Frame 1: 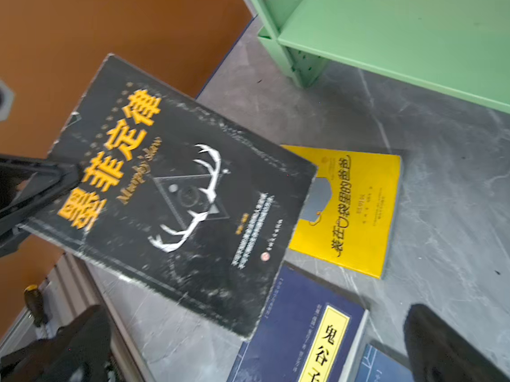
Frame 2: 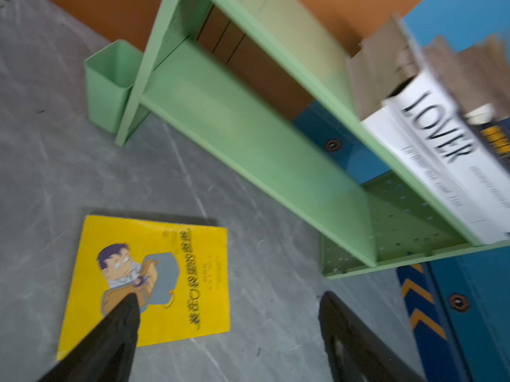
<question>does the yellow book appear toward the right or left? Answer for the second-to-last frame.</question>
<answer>right</answer>
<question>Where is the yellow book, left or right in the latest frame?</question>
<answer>left</answer>
